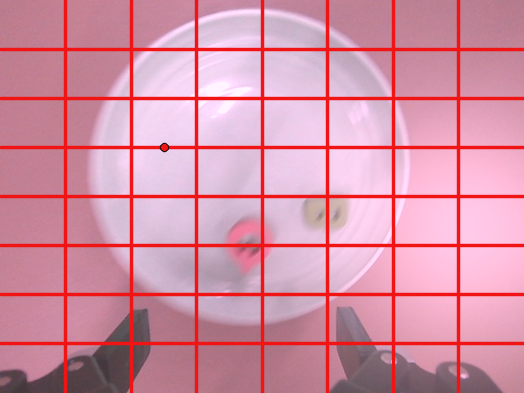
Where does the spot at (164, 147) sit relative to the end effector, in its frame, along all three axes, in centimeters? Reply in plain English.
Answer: The fingertips need to go 5.4 centimetres left, 8.7 centimetres up and 5.4 centimetres forward.
